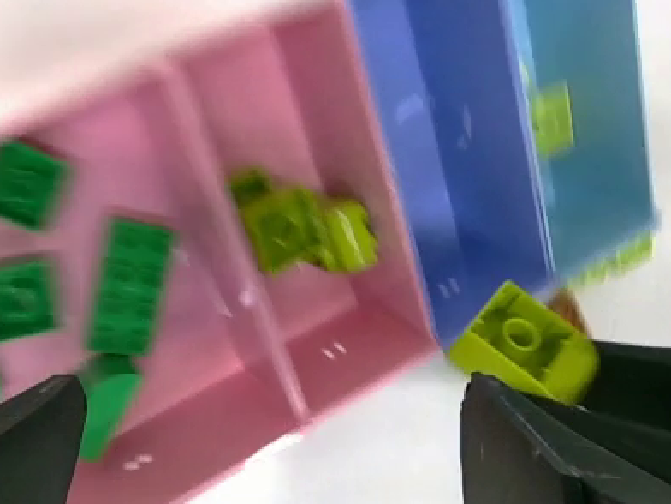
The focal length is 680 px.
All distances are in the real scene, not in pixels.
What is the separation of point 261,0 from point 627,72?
185 mm

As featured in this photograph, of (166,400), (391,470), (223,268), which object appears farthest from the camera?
(391,470)

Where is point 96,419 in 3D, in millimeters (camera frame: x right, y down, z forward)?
(-108, 75, 289)

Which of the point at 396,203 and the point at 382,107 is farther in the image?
the point at 382,107

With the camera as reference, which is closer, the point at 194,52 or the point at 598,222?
the point at 194,52

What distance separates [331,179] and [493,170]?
0.08m

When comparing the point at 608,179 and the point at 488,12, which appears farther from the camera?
the point at 608,179

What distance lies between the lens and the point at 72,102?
0.29 meters

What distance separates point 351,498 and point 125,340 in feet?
0.62

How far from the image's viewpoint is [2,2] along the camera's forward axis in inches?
10.78

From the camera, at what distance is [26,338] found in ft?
0.98

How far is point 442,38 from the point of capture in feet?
1.14

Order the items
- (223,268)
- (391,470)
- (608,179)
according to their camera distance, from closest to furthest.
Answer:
(223,268) → (608,179) → (391,470)

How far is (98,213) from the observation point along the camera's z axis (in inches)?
11.96

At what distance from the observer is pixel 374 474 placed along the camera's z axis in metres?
0.42

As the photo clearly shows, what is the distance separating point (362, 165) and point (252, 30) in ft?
0.28

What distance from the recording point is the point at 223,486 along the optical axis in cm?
36.8

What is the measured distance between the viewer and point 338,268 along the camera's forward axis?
33.0cm

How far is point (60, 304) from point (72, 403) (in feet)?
0.59

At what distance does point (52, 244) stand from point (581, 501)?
10.53 inches

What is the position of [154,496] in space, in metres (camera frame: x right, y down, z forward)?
(-0.078, 0.106, 0.278)

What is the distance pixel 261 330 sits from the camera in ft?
0.94

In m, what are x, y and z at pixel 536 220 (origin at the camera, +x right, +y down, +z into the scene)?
(0.098, -0.015, 0.343)
